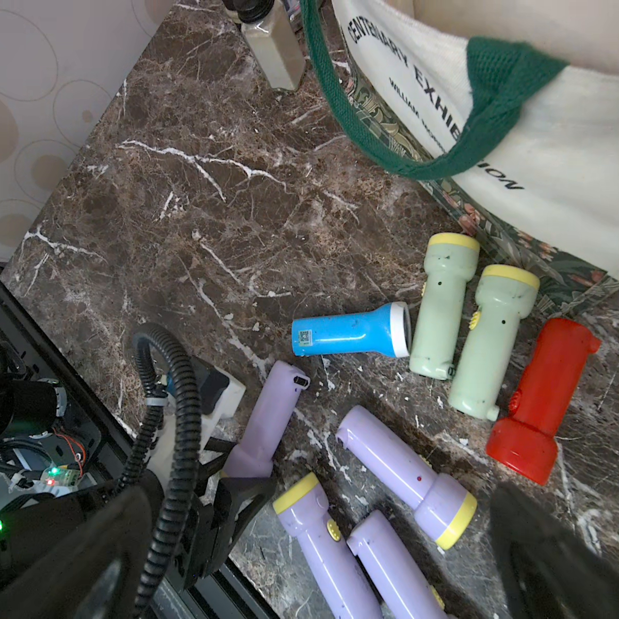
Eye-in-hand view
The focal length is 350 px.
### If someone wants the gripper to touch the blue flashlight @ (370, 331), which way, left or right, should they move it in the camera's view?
right

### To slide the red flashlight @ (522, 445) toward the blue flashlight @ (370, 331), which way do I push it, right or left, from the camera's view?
left

